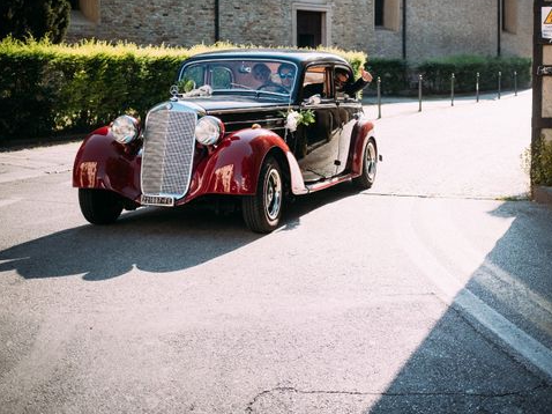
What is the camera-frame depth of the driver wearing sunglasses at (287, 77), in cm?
803.9
